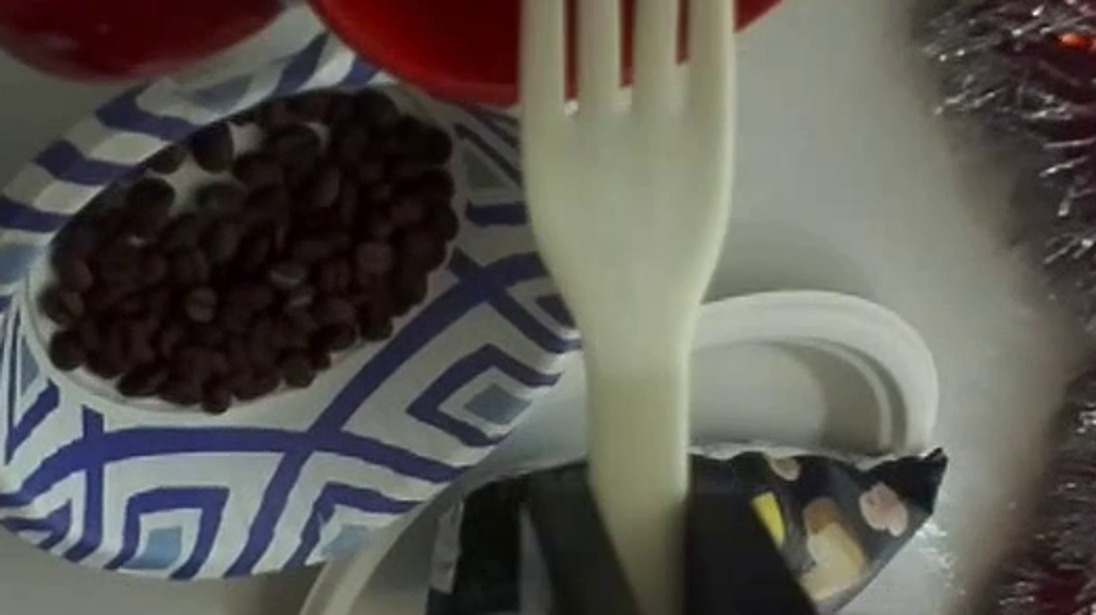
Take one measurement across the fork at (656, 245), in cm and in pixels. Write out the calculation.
Real size ≈ 2.0 cm
Edge pixels: (539, 243), (721, 247)
Apparent size = sqrt((721 - 539)^2 + (247 - 243)^2) = 182 px
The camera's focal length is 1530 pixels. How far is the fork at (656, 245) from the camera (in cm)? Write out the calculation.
Distance from the camera = focal length * real size / apparent size = 1530 * 2.0 / 182 = 16.8 cm
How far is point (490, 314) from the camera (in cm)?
35.4
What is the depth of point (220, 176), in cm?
31.8
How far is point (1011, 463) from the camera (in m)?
0.58
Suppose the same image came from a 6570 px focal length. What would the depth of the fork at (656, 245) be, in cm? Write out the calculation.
Distance from the camera = focal length * real size / apparent size = 6570 * 2.0 / 182 = 72.2 cm
